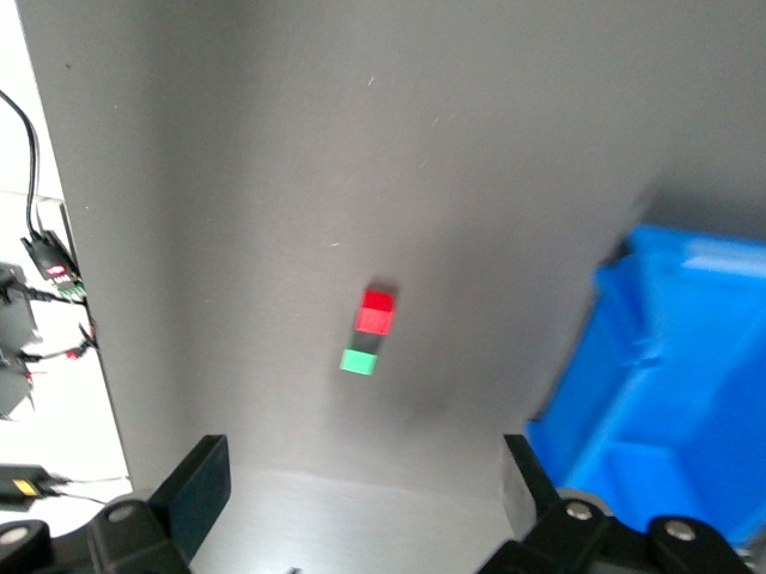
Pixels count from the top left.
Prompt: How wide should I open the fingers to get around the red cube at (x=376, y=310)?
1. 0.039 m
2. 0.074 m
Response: 1.

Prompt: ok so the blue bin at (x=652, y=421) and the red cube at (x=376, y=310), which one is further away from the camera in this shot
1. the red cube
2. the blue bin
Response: 2.

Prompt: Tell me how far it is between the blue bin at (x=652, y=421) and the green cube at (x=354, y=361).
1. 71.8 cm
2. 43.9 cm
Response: 2.

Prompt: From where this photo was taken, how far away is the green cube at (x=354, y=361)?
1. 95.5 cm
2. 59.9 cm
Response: 2.

